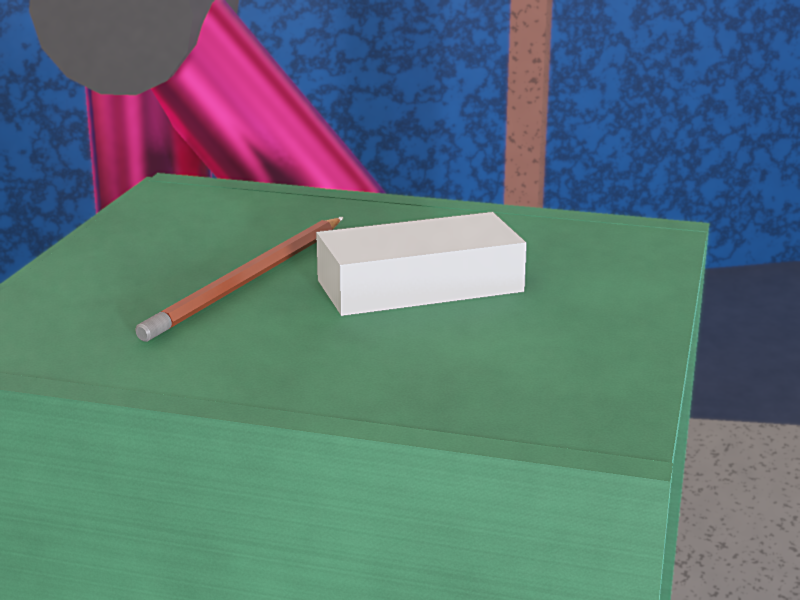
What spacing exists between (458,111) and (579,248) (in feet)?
11.263

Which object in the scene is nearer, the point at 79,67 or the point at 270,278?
the point at 270,278

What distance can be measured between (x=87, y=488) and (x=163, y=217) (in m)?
0.185

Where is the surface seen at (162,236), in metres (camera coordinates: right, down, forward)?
(-0.109, -0.029, 0.601)

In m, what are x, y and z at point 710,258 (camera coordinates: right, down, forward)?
(1.030, -0.138, 4.357)

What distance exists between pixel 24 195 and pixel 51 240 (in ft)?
0.517

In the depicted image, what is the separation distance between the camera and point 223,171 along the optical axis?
788 mm

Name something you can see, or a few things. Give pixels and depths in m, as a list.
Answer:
- block (420,262): 0.523 m

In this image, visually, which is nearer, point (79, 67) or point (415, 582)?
point (415, 582)

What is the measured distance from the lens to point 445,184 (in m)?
4.063

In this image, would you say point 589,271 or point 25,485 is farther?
point 589,271

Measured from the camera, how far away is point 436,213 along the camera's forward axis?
62.8 centimetres

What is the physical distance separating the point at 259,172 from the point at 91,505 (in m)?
0.339

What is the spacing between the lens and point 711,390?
3.585m

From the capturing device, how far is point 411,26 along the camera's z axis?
12.599 ft

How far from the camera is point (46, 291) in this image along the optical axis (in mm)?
544

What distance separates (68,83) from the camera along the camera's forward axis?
12.174 ft

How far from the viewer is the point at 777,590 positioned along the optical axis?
126.8cm
